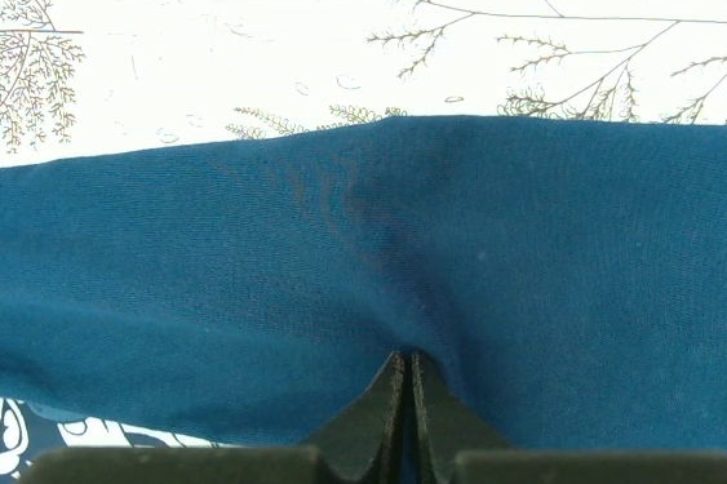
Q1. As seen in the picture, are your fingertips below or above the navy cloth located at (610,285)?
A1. Below.

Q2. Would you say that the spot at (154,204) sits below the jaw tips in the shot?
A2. No.

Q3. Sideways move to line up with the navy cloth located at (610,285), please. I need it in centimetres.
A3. 5.2 centimetres right.

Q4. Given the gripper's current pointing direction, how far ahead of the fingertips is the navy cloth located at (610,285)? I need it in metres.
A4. 0.006 metres.

